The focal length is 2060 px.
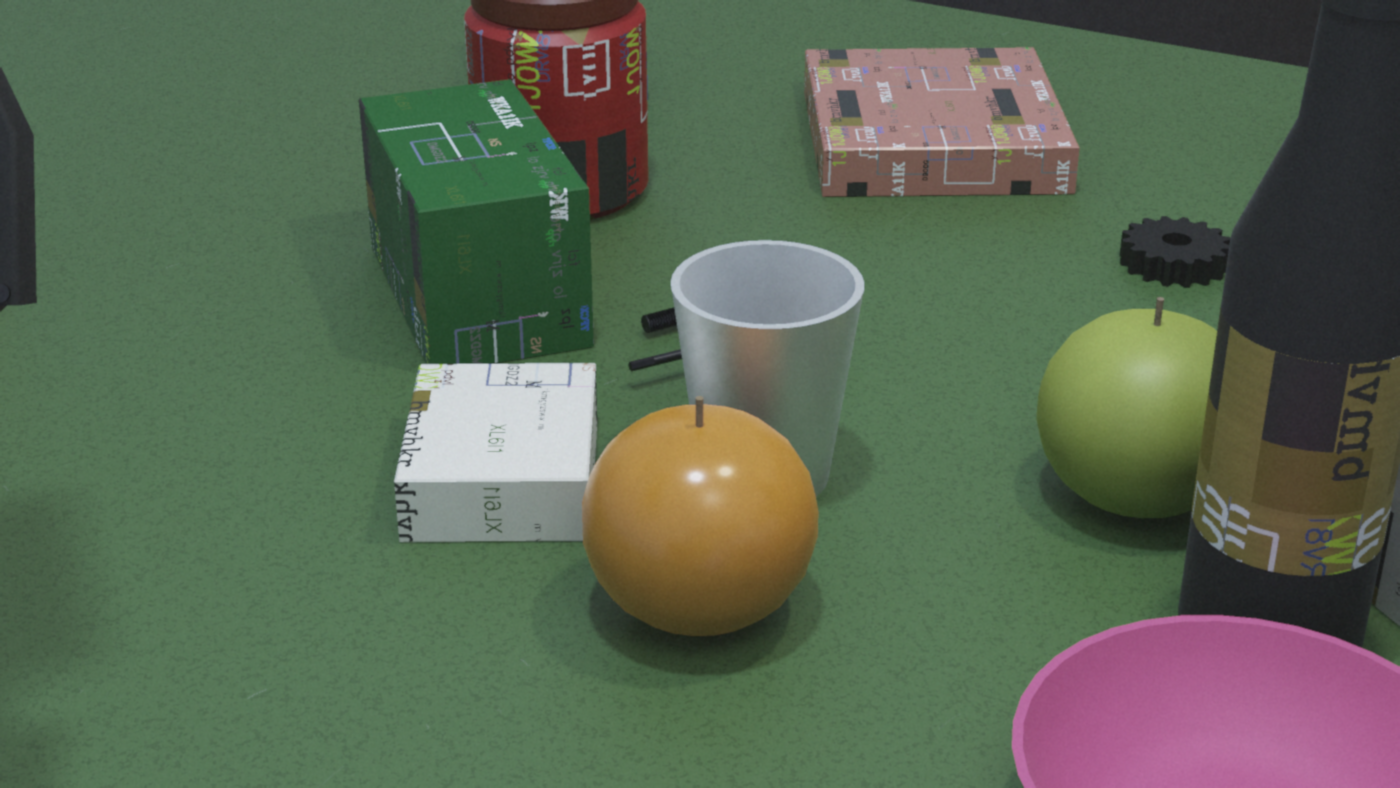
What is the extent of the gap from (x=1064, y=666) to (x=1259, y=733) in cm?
6.5

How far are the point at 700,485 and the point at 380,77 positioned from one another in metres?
0.54

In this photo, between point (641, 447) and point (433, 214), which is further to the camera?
point (433, 214)

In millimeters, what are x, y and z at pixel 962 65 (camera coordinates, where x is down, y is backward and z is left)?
(-168, -1051, -134)

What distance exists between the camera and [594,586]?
700 millimetres

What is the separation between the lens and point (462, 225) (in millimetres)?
799

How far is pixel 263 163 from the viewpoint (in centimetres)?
100.8

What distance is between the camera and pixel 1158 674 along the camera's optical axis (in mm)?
625

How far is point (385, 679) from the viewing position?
656 millimetres

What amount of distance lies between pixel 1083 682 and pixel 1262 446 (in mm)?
90

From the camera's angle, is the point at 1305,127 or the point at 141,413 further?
the point at 141,413

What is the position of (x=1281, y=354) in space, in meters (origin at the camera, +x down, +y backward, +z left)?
(-0.012, -0.604, -0.171)

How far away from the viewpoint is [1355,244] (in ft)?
1.92

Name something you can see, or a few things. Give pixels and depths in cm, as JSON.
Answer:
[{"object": "gear", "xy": [1174, 251], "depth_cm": 89.5}]

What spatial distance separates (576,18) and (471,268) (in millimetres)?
150

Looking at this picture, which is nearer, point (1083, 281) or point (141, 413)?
point (141, 413)

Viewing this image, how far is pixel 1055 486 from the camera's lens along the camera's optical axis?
75.4cm

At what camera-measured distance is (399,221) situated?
837 mm
